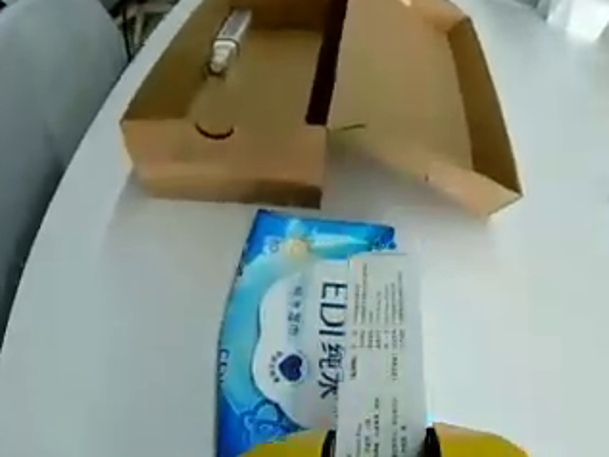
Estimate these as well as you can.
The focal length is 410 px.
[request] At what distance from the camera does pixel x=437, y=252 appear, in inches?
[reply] 12.2 in
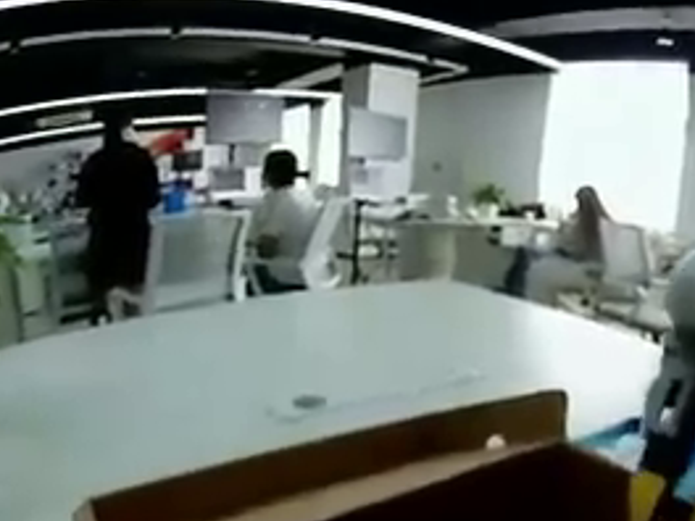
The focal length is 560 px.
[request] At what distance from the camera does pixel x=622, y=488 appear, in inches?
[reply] 11.6 in
